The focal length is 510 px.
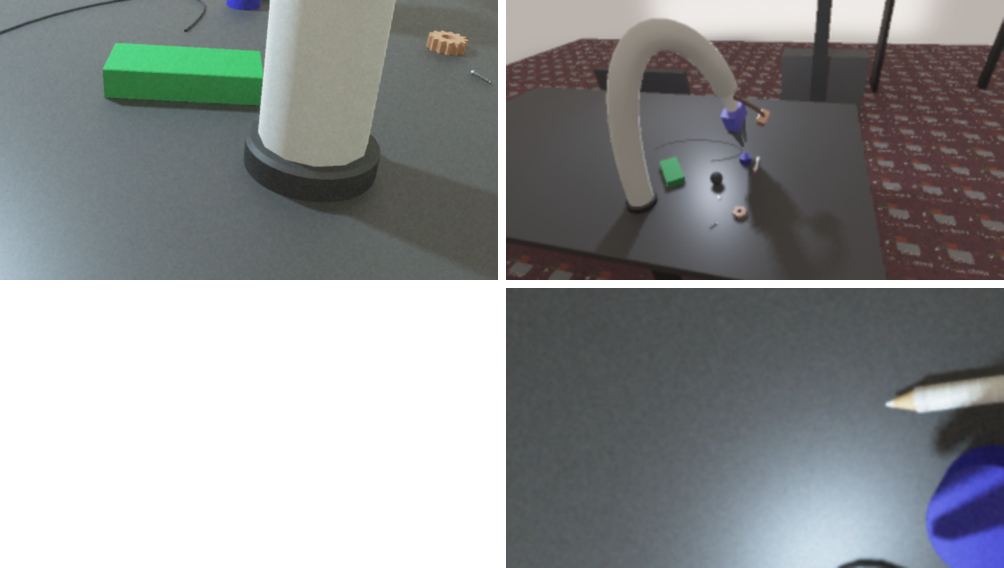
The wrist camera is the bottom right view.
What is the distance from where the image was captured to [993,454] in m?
0.158

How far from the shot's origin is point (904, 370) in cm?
18.1

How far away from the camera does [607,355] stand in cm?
25.6

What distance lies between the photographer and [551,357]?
28.0 cm

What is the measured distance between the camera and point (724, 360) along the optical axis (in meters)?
0.220

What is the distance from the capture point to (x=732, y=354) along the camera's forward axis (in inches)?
8.55

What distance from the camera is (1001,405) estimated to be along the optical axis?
165 mm

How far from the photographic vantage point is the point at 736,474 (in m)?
0.231

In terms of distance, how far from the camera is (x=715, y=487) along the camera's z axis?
239mm
